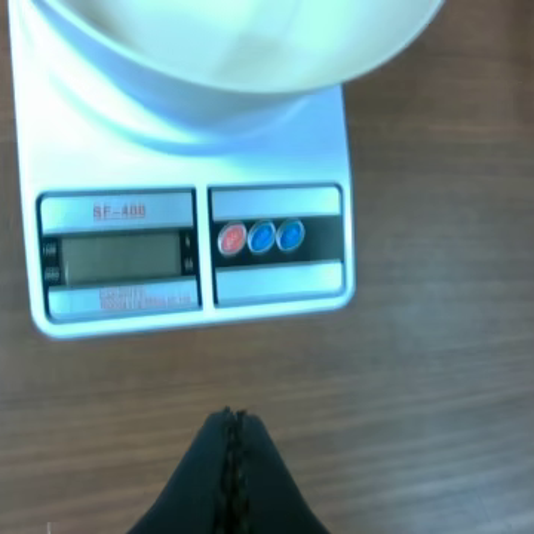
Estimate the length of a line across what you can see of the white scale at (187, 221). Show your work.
True size ≈ 15.0 cm
Opposite edges: (21, 170), (346, 149)
Size in pixels = √((346 - 21)² + (170 - 149)²) = 326 px
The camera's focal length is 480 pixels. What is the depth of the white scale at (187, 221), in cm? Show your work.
Depth = focal length × true size / size in pixels = 480 × 15.0 / 326 = 22.1 cm
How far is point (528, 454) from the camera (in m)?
0.29
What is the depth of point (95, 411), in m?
0.22
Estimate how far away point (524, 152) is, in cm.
29.9
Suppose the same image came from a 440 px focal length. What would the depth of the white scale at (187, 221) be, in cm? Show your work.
Depth = focal length × true size / size in pixels = 440 × 15.0 / 326 = 20.2 cm
